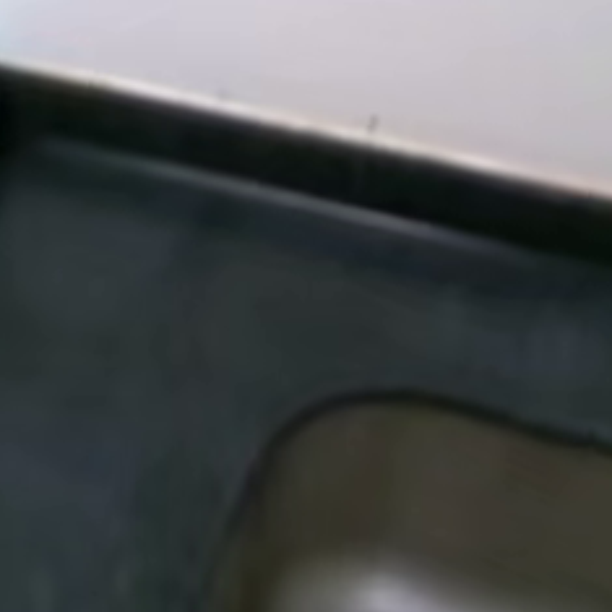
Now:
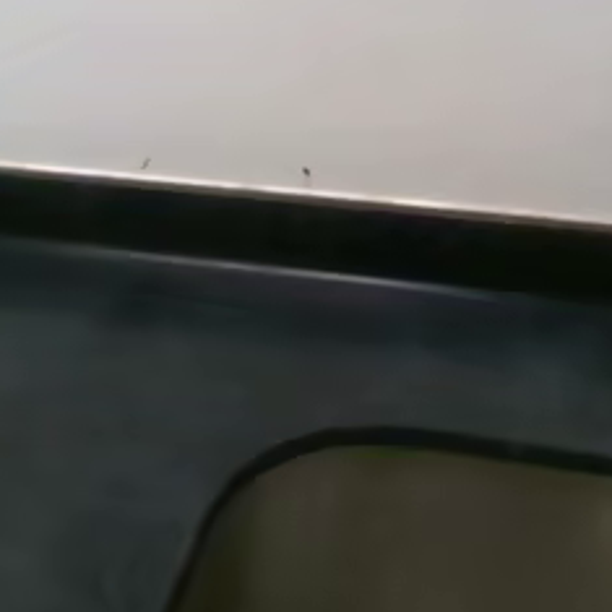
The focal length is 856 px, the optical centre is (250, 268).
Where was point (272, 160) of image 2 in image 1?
[339, 105]
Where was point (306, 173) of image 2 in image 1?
[372, 119]
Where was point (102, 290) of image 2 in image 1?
[175, 219]
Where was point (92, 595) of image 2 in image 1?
[163, 532]
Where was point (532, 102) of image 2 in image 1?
[596, 85]
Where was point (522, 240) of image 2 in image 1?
[564, 210]
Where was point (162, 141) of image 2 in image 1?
[237, 76]
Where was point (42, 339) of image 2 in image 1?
[122, 272]
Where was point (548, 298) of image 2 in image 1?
[580, 262]
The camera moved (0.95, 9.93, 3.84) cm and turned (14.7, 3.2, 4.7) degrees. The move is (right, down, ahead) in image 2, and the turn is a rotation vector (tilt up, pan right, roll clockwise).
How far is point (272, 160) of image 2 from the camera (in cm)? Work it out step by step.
Same point in image 1: (339, 105)
Lens distortion: small
With the camera's turn undone = (339, 105) rotated by (-14.7, -3.2, -4.7) degrees = (285, 322)
Disparity in y = 322 − 160 = 162 px
Pixels from centre = 322 − 268 = 54 px
Depth = (focal length × move down − pixels from centre × move ahead) ÷ disparity = (856 × 9.93 − 54 × 3.84) ÷ 162 = (8500.08 − 207.36) ÷ 162 = 8292.72 ÷ 162 = 51.2 cm
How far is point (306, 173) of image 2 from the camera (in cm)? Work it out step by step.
Same point in image 1: (372, 119)
Lens distortion: small
With the camera's turn undone = (372, 119) rotated by (-14.7, -3.2, -4.7) degrees = (319, 333)
Disparity in y = 333 − 173 = 160 px
Pixels from centre = 333 − 268 = 65 px
Depth = (focal length × move down − pixels from centre × move ahead) ÷ disparity = (856 × 9.93 − 65 × 3.84) ÷ 160 = (8500.08 − 249.6) ÷ 160 = 8250.48 ÷ 160 = 51.6 cm
